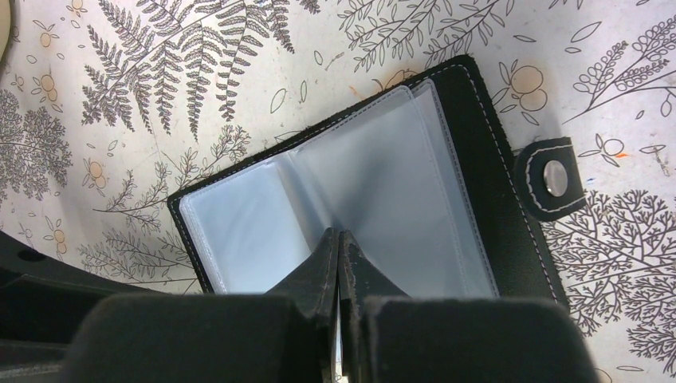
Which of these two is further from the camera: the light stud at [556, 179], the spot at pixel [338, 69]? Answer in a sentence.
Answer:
Between the light stud at [556, 179] and the spot at pixel [338, 69], the more distant from the lens is the spot at pixel [338, 69].
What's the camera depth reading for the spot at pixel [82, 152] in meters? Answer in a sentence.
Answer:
The camera sees the spot at pixel [82, 152] at a depth of 0.202 m.
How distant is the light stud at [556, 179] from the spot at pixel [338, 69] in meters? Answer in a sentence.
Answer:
The distance separating the spot at pixel [338, 69] and the light stud at [556, 179] is roughly 0.093 m.
